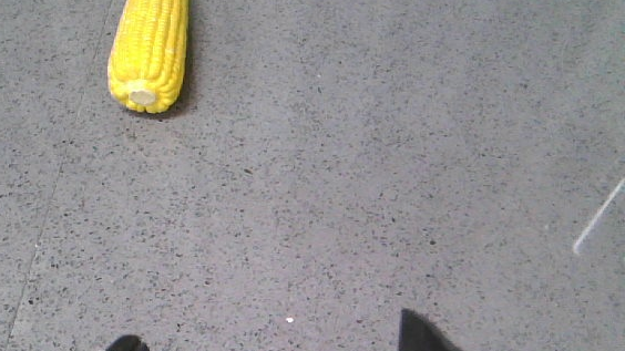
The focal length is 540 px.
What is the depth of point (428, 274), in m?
0.320
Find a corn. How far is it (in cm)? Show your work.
Position in the image: (145, 63)
Edges: (116, 36), (185, 42)
Apparent size = sqrt((185 - 116)^2 + (42 - 36)^2) = 69 px
Physical size: about 4.9 cm
Depth = focal length * physical size / apparent size = 540 * 4.9 / 69 = 38.3 cm
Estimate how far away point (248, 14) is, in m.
0.472
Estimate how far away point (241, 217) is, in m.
0.341
